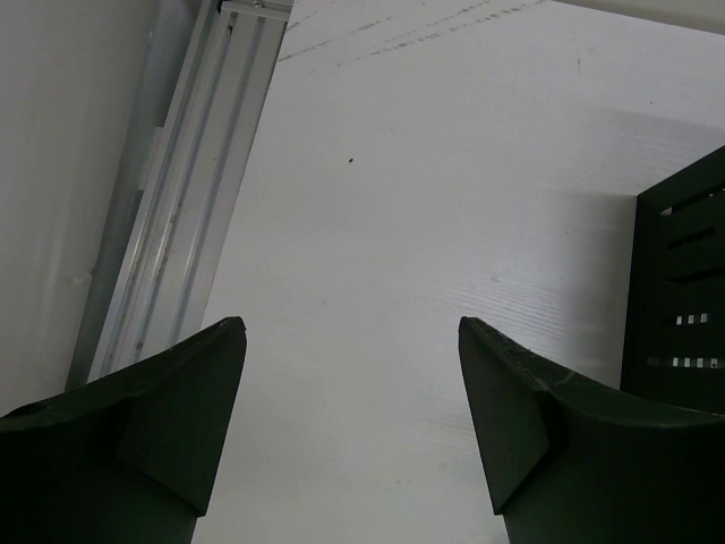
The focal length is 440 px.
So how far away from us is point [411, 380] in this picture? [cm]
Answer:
approximately 38.4cm
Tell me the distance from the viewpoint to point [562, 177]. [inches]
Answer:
approximately 16.4in
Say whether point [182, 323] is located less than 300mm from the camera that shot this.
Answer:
no
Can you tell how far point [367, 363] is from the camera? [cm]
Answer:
approximately 38.7cm
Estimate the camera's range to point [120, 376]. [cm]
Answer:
approximately 9.3cm
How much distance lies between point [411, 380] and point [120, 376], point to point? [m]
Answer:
approximately 0.313m
